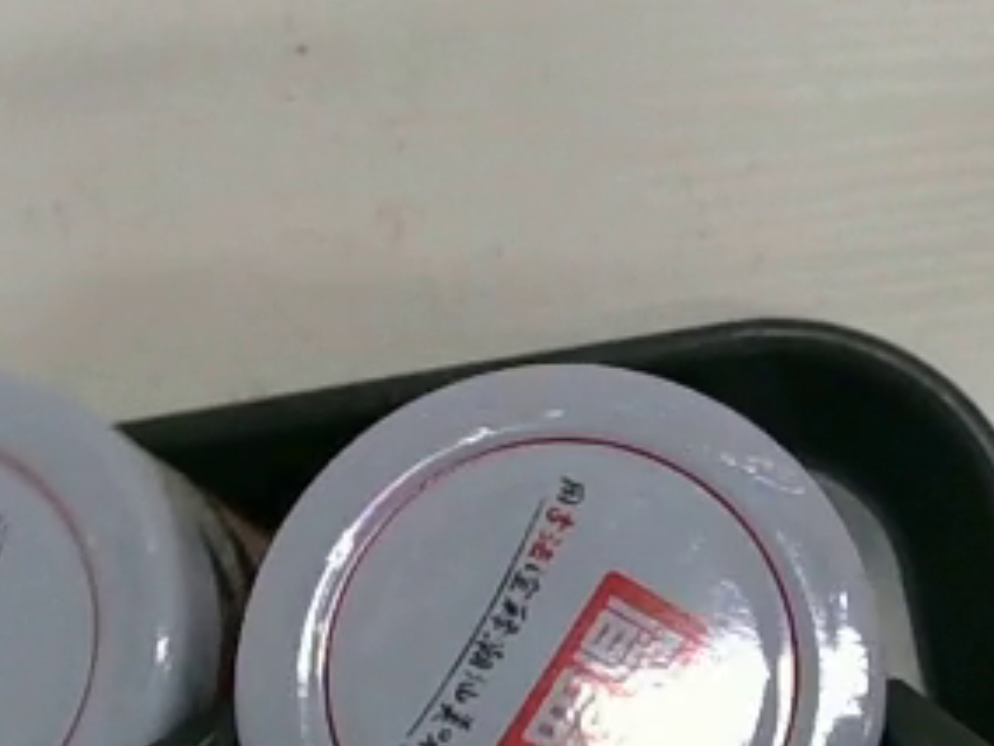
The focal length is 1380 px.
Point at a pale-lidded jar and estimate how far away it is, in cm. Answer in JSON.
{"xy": [540, 632], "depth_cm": 12.6}
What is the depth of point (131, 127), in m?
0.256
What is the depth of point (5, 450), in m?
0.140
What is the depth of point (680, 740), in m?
0.123
